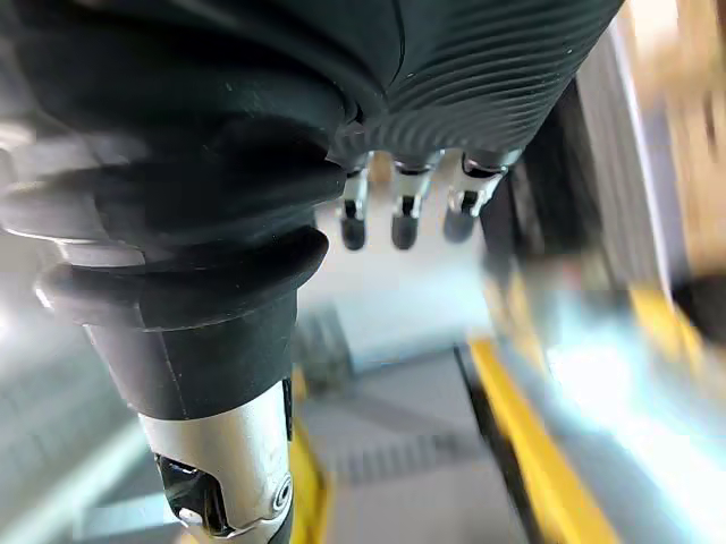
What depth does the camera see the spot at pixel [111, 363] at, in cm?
7.0 cm
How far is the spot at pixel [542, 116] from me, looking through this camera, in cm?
9.1 cm
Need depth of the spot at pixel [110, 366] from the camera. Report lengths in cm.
7.1 cm
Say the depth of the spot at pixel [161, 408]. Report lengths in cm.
7.4 cm
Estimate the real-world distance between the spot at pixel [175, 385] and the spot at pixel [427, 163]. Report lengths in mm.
123 mm
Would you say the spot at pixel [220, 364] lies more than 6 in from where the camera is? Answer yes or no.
No
